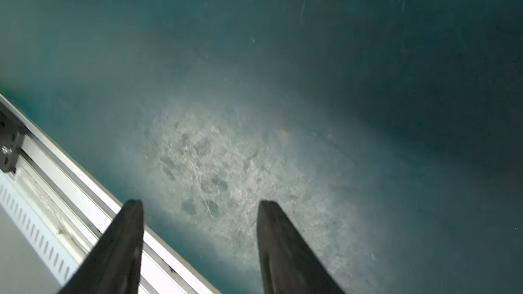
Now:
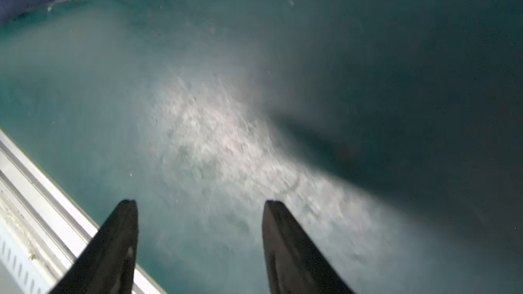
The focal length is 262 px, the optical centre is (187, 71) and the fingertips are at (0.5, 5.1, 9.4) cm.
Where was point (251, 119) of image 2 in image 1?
[229, 112]
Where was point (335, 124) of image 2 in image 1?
[279, 112]
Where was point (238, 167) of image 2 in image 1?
[220, 145]
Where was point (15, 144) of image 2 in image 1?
[52, 142]
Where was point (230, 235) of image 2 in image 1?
[215, 193]
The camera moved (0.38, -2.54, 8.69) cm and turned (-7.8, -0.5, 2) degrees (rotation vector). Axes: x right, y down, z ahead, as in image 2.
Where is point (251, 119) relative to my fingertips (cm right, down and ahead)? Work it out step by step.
Match in image 1: (229, 112)
Lens distortion: small
Without the rotation = (229, 112) rotated by (7.8, 0.5, -2) degrees = (232, 75)
Shift in y = 75 - 119 = -44 px
Pixels from centre = 75 - 71 = 4 px
Depth = (focal length * move down - pixels from centre * move ahead) / shift = (262 * (-2.54) - 4 * 8.69) / (-44) = (-665.48 - 34.76) / (-44) = -700.24 / (-44) = 15.9 cm
Right of the camera: about 3.9 cm
Down from the camera: about 2.7 cm
Offset = (right, down, depth) - fingertips = (3.9, 2.7, 15.9) - (0.5, 5.1, 9.4) = (3.4, -2.4, 6.5) cm
Between the fingers? no
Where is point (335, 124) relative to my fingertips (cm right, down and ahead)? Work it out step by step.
Match in image 1: (279, 112)
Lens distortion: small
Without the rotation = (279, 112) rotated by (7.8, 0.5, -2) degrees = (281, 73)
Shift in x = 281 - 335 = -54 px
Pixels from centre = 281 - 187 = 94 px
Depth = (focal length * move right - pixels from centre * move ahead) / shift = (262 * 0.38 - 94 * 8.69) / (-54) = (99.56 - 816.86) / (-54) = -717.3 / (-54) = 13.3 cm
Right of the camera: about 7.5 cm
Down from the camera: about 2.5 cm
Offset = (right, down, depth) - fingertips = (7.5, 2.5, 13.3) - (0.5, 5.1, 9.4) = (7.0, -2.6, 3.9) cm
Between the fingers? no
